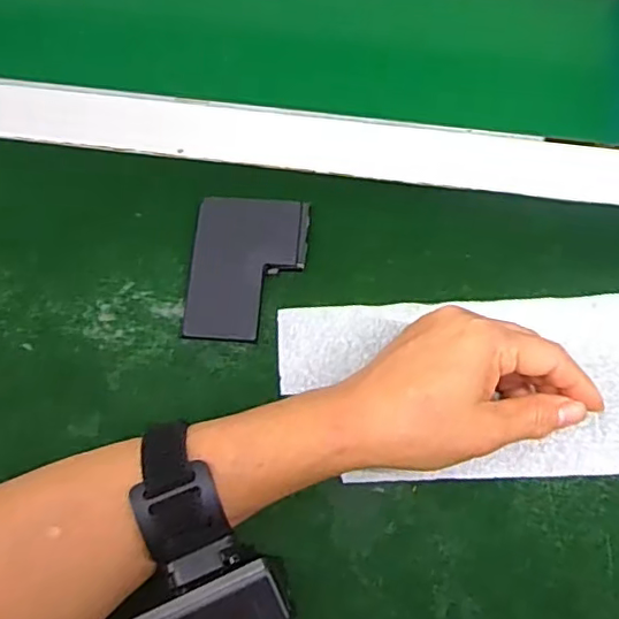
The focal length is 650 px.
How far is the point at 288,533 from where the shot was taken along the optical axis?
32.7cm

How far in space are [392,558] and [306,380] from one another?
10.2 centimetres

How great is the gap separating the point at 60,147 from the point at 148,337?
0.472ft

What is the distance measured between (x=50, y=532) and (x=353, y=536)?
146 mm

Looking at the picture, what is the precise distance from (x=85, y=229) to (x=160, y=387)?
11.0cm

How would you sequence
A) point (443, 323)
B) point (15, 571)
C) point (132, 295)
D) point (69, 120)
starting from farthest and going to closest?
point (69, 120) > point (132, 295) > point (443, 323) > point (15, 571)

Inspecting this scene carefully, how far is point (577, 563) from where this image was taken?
330 millimetres

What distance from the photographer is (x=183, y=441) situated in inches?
11.71

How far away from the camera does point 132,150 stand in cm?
41.4

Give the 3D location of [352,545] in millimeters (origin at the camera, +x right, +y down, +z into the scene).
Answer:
(22, 120, 331)

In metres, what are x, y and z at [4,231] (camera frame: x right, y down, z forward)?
(-0.185, -0.047, 0.396)

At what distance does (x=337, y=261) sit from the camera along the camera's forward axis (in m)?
0.39

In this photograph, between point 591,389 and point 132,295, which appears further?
point 132,295

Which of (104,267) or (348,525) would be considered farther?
(104,267)

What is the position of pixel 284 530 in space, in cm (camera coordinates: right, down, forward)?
(-1.2, 11.1, 32.7)

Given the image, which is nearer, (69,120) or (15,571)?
(15,571)

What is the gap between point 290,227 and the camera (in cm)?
38.8

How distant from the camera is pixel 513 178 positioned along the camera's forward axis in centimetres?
40.8

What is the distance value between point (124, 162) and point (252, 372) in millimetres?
161

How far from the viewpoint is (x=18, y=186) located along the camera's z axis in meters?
0.41

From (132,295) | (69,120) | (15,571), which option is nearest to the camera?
(15,571)

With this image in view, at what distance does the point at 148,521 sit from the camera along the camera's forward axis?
10.78 inches

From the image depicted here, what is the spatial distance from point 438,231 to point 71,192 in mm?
227
